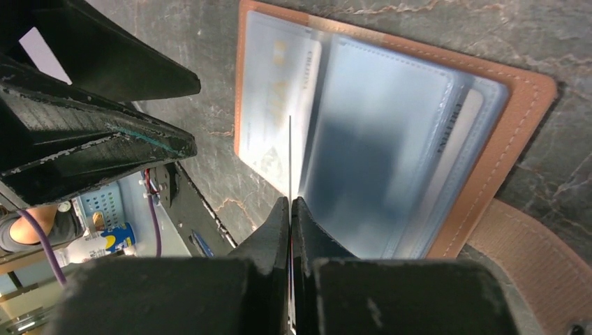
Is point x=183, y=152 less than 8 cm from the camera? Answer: No
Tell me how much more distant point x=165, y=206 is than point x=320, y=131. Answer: 27.5 cm
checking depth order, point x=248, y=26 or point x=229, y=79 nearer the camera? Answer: Point x=248, y=26
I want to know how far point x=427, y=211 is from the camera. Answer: 11.4 cm
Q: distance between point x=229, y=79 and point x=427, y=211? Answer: 16.4 cm
